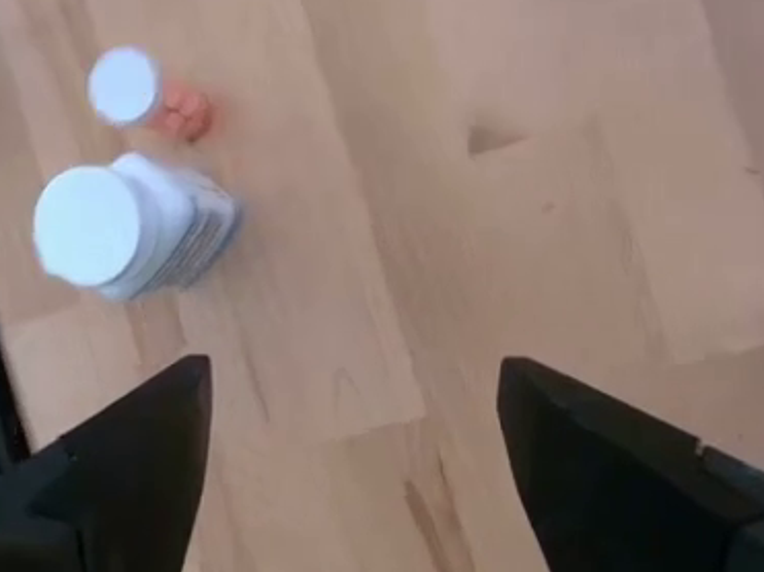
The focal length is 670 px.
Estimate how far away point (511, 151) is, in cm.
26.4
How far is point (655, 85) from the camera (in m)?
0.251
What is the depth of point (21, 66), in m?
0.311
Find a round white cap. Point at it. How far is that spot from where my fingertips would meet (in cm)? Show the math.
Where the fingertips would meet: at (366, 387), depth: about 10.9 cm
Round white cap: at (85, 215), depth: about 21.4 cm
Forward = object depth - fingertip depth = 21.4 - 10.9 = 10.5 cm
Right of the fingertips: about -8.0 cm
Down from the fingertips: about -3.8 cm
Total distance = sqrt(forward^2 + right^2 + down^2) = sqrt(10.5^2 + (-8.0)^2 + (-3.8)^2) = 13.7 cm
